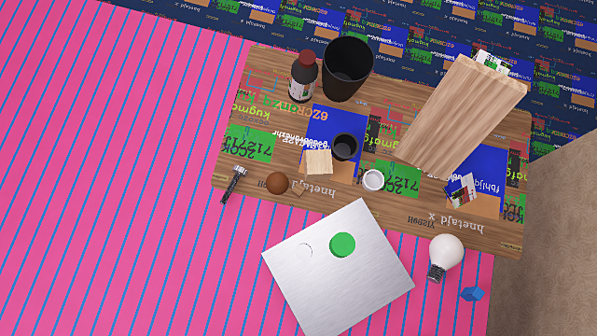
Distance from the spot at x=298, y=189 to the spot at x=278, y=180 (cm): 4.5
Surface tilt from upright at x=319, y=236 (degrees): 90
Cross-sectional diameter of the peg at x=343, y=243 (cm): 4.2
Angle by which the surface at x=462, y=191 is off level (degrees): 37
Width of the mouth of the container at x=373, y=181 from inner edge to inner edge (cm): 3.4
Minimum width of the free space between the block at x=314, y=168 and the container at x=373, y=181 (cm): 6.0
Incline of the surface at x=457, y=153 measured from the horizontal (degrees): 71
